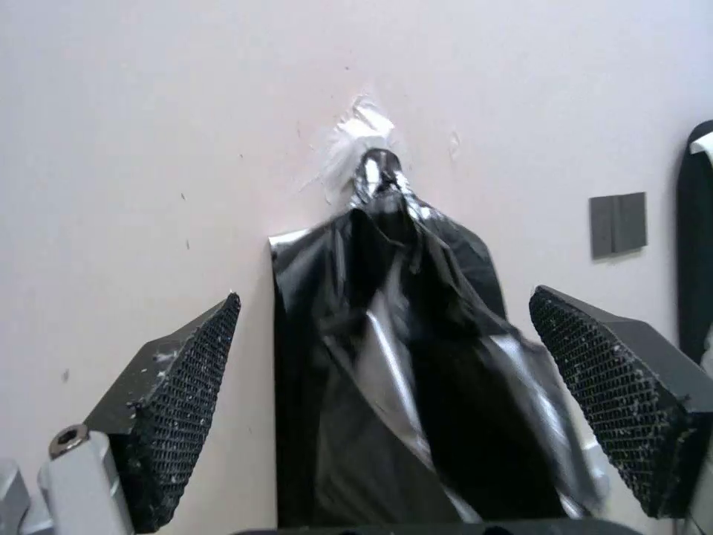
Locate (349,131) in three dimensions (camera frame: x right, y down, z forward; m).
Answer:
(-0.007, -0.142, 0.485)

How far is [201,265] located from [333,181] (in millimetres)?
182

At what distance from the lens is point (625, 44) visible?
68.6cm

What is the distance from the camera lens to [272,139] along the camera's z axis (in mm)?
452

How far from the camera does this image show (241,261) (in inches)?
17.55

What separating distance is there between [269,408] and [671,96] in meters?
0.916

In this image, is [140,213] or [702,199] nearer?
[140,213]

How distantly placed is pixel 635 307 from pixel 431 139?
526 mm

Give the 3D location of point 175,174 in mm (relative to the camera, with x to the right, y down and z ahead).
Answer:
(-206, -84, 415)

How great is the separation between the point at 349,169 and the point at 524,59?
1.146 feet

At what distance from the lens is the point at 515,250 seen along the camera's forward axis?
0.598 meters

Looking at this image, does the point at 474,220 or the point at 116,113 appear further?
the point at 474,220

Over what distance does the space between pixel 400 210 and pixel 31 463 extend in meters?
0.451

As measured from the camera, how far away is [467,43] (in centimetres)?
55.1

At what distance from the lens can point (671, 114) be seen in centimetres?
75.0

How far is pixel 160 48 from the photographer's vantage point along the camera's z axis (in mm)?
401

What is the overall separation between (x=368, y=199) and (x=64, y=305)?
1.136ft

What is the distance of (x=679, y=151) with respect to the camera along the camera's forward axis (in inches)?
30.26

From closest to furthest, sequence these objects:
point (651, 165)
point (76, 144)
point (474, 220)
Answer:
point (76, 144), point (474, 220), point (651, 165)

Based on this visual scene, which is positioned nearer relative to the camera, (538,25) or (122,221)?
(122,221)

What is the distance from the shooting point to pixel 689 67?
2.517 feet

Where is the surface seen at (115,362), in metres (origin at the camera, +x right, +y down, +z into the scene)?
(-0.268, 0.076, 0.403)

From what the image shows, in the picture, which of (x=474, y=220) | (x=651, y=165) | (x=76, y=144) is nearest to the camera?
(x=76, y=144)
